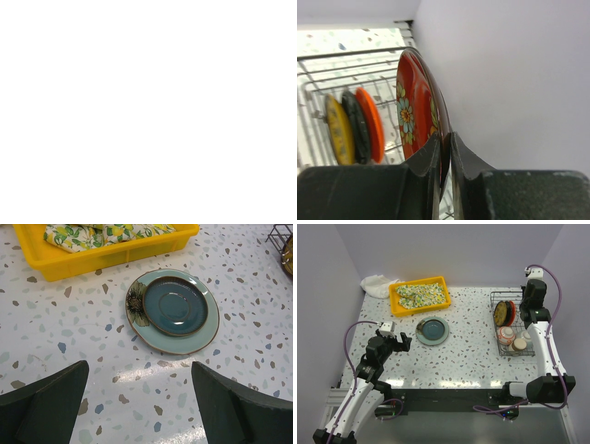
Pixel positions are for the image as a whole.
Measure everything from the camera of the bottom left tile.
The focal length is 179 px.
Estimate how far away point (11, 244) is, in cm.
37.2
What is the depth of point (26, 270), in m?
0.355
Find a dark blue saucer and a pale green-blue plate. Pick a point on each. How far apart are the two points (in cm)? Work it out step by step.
Dark blue saucer: pixel (175, 306), depth: about 37.4 cm
Pale green-blue plate: pixel (192, 338), depth: about 34.8 cm
Gap across the image: about 7.3 cm
Depth gap = 37.4 - 34.8 = 2.6 cm
Straight-line distance = sqrt(gap across the image^2 + depth gap^2) = sqrt(7.3^2 + 2.6^2) = 7.7 cm
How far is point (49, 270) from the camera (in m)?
0.323
